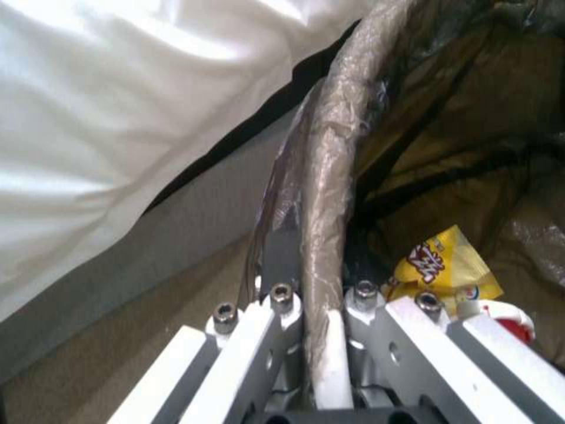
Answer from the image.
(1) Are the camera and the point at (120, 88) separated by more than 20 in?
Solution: No.
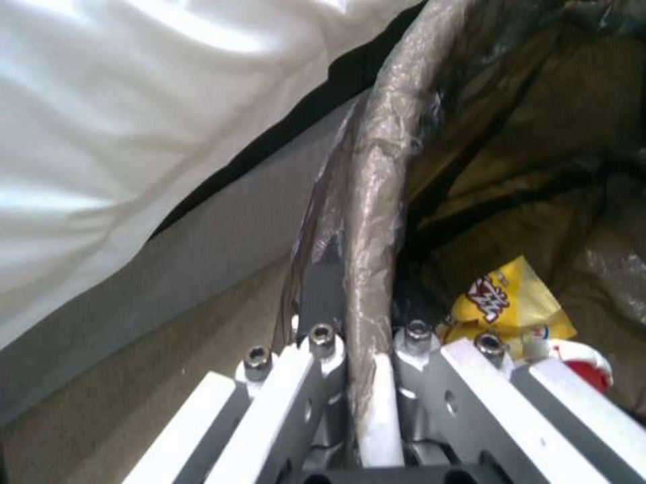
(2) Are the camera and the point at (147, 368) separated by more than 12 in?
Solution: Yes.
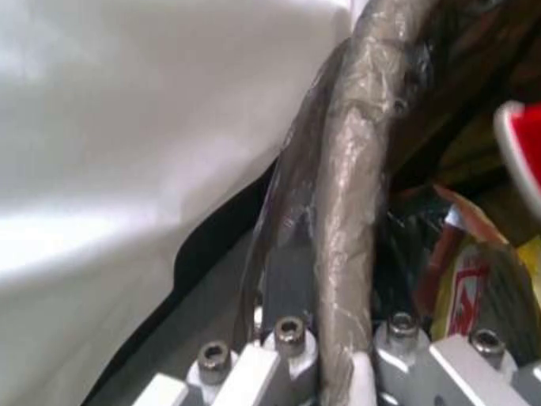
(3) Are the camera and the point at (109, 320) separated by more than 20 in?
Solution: No.
